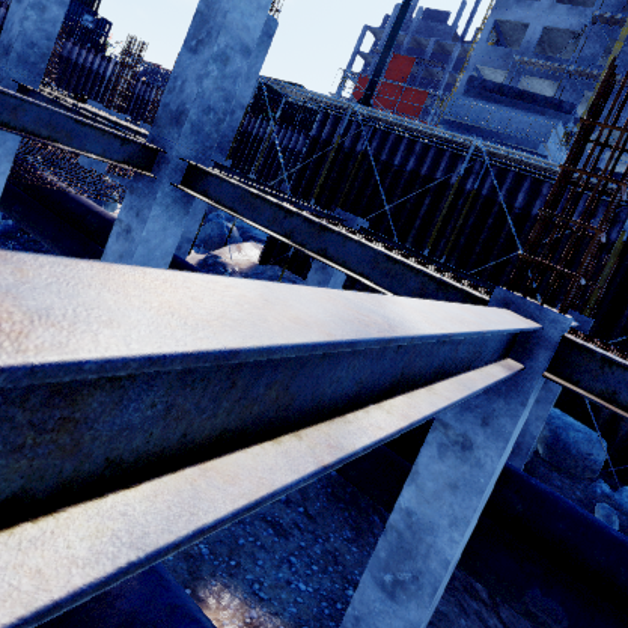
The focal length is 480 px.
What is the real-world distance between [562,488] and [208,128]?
917 centimetres

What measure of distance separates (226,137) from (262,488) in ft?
43.2

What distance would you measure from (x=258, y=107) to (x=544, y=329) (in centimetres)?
2995

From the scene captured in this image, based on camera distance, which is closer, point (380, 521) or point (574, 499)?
point (380, 521)

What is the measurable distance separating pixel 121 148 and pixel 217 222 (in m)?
14.0

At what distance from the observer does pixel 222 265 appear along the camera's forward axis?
1504 centimetres

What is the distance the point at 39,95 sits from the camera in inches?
332

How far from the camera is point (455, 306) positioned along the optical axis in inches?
99.8

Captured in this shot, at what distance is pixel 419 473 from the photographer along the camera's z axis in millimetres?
4333

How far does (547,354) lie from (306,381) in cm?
309

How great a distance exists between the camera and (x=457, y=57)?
65111 mm

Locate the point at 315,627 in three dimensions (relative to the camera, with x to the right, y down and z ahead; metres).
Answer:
(0.05, 3.20, 5.47)

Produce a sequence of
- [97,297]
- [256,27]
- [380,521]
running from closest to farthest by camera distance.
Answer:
[97,297]
[256,27]
[380,521]

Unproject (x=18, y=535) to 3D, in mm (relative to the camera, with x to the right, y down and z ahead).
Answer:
(-418, 309, 769)

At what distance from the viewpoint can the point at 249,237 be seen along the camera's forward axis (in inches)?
800

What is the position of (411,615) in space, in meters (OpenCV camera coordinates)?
(0.85, 2.51, 4.37)

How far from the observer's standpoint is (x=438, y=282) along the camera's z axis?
14.8ft

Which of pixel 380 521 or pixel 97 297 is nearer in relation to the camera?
pixel 97 297

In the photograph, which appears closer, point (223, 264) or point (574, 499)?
point (574, 499)

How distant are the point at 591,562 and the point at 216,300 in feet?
21.2

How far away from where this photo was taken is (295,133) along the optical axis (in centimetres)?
2652

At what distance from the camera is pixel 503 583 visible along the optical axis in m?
5.86

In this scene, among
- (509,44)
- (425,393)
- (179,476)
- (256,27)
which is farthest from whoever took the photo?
(509,44)
